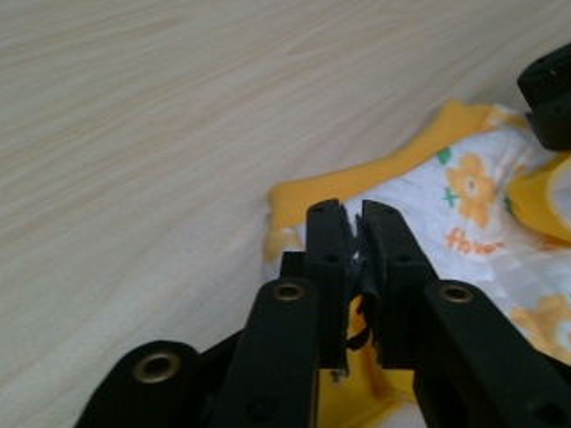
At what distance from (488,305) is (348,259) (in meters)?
0.03

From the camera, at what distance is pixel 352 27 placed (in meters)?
0.23

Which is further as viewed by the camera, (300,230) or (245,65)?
(245,65)

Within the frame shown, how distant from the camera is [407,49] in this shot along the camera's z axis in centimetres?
22.7

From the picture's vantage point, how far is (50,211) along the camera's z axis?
165 mm

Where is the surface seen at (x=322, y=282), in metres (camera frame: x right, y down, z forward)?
(0.007, 0.014, 0.077)

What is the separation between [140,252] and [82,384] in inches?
1.94

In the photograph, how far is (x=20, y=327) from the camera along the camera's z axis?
143mm

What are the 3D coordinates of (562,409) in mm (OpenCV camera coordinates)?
(33, 24, 44)

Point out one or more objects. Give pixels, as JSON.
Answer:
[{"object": "garment", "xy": [566, 268]}]

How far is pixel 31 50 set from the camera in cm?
20.9

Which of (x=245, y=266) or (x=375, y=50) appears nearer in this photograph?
(x=245, y=266)

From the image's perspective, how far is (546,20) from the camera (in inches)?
9.88

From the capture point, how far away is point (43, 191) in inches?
6.67

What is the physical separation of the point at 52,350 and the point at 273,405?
12.2 centimetres

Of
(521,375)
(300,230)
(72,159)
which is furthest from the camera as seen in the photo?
(72,159)

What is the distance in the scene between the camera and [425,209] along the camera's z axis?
148 mm
